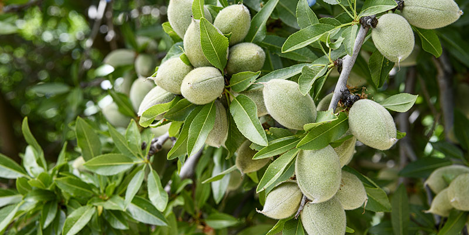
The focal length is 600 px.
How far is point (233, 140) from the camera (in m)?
0.431
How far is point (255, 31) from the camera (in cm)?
44.6
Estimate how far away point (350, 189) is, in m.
0.394
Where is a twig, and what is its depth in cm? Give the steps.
Location: (351, 60)
Endpoints: (330, 109), (372, 15)
Size in the image = √((372 − 330)² + (109 − 15)²) = 103 px
True size ≈ 6.7 cm
Depth = focal length × true size ÷ size in the image = 600 × 6.7 ÷ 103 = 39.0 cm
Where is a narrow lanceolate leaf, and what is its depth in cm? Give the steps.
Location: (200, 128)
Endpoints: (189, 155), (213, 101)
Size in the image = √((213 − 189)² + (155 − 101)²) = 59 px
True size ≈ 4.0 cm
Depth = focal length × true size ÷ size in the image = 600 × 4.0 ÷ 59 = 40.7 cm
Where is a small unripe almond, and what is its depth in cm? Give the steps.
Location: (318, 173)
Endpoints: (316, 150), (320, 201)
Size in the image = √((320 − 316)² + (201 − 150)²) = 51 px
True size ≈ 3.1 cm
Depth = focal length × true size ÷ size in the image = 600 × 3.1 ÷ 51 = 36.5 cm
